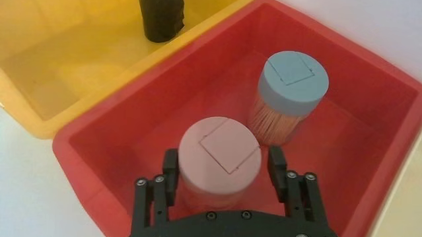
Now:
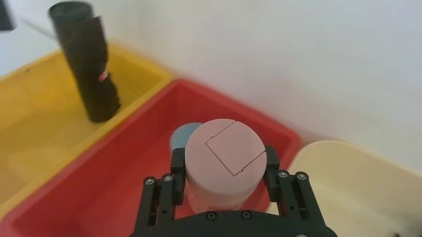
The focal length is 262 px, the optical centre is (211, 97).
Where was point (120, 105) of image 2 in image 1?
[184, 25]
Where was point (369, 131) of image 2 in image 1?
out of view
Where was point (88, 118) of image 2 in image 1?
[145, 35]
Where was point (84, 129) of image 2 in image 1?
[140, 47]
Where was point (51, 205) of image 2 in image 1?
[109, 127]
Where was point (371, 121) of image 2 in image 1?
out of view
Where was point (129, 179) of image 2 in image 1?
[193, 112]
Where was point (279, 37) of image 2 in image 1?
out of view
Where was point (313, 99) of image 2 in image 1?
out of view
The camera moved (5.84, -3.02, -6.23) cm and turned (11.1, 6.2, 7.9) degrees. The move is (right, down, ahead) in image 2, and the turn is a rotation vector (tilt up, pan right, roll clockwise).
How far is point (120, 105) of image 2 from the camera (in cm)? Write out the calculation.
Same point in image 1: (184, 25)
Lens distortion: small
With the camera's turn undone = (184, 25) rotated by (-11.1, -6.2, -7.9) degrees = (150, 83)
Shift in x = 150 - 120 = 30 px
Pixels from centre = 150 - 211 = -61 px
Depth = (focal length * move right - pixels from centre * move ahead) / shift = (262 * 5.84 - (-61) * (-6.23)) / 30 = (1530.08 - 380.03) / 30 = 1150.05 / 30 = 38.3 cm
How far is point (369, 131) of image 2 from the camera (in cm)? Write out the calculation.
Same point in image 1: out of view, so can't triangulate
Depth by eye ≈ 26.9 cm
